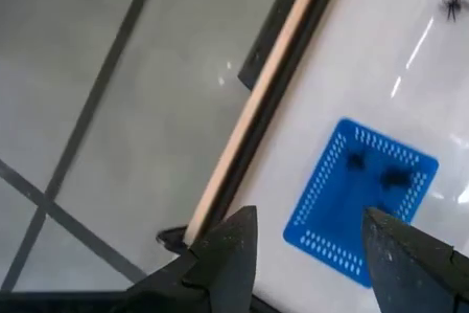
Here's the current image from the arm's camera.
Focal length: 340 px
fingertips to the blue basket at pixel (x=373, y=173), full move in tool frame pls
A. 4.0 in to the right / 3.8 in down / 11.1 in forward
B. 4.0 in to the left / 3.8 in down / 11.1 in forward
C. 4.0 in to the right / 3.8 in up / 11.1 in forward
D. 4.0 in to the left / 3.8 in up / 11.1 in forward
A. 4.0 in to the right / 3.8 in down / 11.1 in forward
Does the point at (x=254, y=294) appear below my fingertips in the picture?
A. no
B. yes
B. yes
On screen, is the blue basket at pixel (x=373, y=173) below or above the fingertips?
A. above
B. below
A. above
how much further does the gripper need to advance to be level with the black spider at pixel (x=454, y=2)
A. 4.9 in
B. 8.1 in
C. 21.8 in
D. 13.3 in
D. 13.3 in
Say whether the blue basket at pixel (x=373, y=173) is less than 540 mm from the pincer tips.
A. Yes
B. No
A. Yes
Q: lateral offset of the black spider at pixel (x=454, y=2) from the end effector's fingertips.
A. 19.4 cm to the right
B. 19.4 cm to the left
A. 19.4 cm to the right
